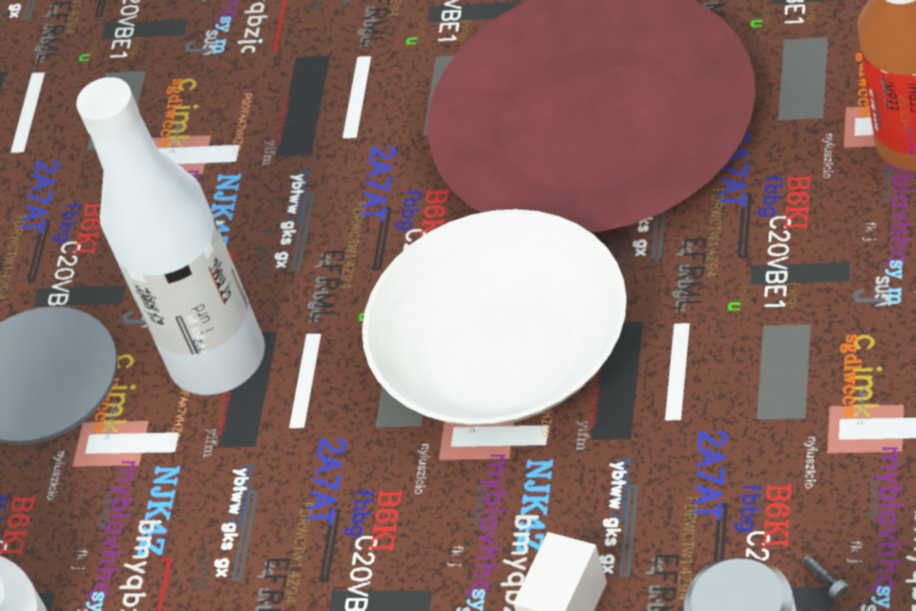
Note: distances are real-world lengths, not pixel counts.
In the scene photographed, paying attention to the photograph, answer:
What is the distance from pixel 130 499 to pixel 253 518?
78 mm

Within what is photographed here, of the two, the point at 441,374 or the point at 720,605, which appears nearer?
the point at 720,605

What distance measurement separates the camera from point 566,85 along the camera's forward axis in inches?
73.65

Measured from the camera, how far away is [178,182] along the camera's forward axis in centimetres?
167.2

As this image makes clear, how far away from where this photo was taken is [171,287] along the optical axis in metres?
1.703

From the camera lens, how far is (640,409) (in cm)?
171.2

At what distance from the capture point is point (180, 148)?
191.0cm

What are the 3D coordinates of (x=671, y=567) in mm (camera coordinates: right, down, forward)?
(116, 143, 1643)

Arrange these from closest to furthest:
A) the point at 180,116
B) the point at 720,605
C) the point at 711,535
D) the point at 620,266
1. the point at 720,605
2. the point at 711,535
3. the point at 620,266
4. the point at 180,116

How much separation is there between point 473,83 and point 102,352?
0.937ft

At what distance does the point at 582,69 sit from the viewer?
6.156 feet

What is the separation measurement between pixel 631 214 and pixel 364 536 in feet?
0.837

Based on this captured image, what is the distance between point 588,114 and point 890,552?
37.3 centimetres

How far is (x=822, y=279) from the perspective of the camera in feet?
5.718

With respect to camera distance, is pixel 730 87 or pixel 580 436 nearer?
pixel 580 436

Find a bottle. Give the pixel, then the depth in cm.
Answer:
[170,249], 168.0 cm

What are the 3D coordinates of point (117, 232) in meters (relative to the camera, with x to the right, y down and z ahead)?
(-0.189, -0.041, 1.677)

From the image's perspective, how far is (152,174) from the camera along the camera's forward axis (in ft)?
5.433

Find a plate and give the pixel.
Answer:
[592, 109]
